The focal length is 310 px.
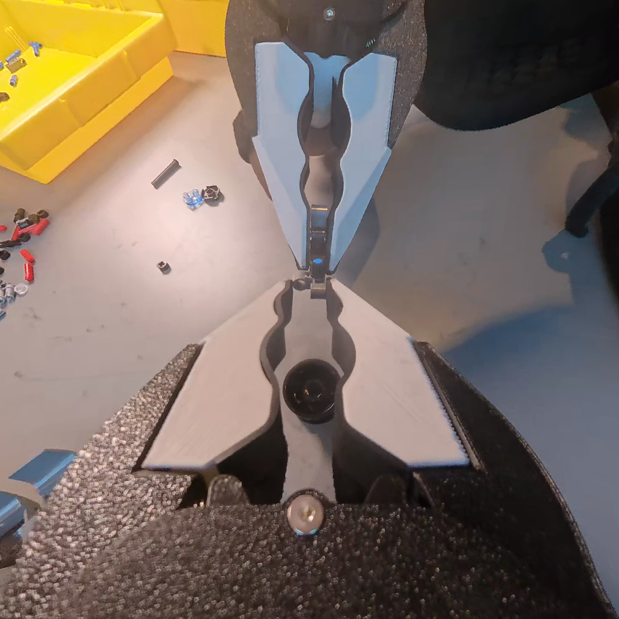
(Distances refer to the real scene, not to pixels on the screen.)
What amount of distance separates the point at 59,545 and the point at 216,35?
446mm

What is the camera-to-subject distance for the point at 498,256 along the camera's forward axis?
0.200 meters

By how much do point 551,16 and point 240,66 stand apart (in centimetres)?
27.4

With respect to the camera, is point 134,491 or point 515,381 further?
point 515,381

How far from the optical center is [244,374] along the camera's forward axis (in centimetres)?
8.4

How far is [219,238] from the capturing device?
0.241m

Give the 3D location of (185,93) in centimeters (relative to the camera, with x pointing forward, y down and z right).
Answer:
(34.3, -23.1, -13.2)

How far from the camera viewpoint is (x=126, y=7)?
1.072 ft

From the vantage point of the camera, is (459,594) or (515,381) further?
(515,381)

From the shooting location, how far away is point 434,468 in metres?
0.062

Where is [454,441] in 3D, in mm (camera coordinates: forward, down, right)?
(67, 29, 32)

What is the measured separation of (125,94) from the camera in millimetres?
321

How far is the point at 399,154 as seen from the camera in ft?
0.840

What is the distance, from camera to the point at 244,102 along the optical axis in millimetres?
145

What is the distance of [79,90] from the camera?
27.7cm

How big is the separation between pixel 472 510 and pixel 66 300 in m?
0.275

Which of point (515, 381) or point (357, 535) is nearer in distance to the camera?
point (357, 535)

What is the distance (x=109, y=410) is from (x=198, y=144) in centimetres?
24.2

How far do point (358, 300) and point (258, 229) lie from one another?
0.146 m

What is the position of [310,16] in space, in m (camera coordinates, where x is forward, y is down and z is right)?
(0.142, -0.130, 0.001)
